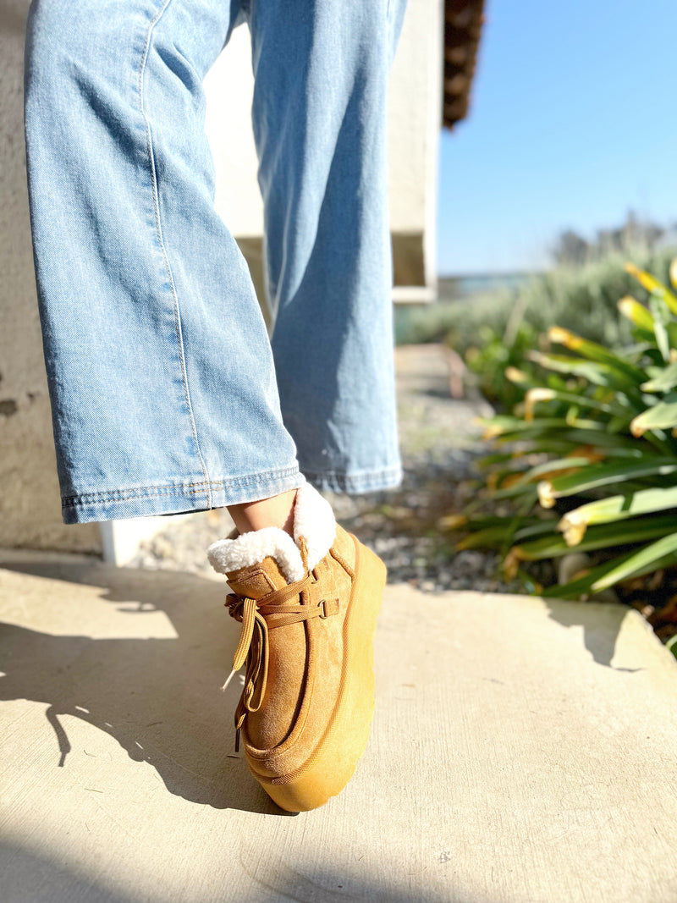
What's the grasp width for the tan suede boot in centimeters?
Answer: roughly 11.8 cm
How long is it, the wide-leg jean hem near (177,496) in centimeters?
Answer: roughly 20.4 cm
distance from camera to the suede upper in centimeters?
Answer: roughly 71.3 cm
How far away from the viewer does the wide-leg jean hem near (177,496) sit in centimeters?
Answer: roughly 68.9 cm
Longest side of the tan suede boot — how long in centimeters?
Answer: roughly 27.8 cm
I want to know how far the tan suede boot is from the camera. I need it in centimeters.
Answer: roughly 71.7 cm
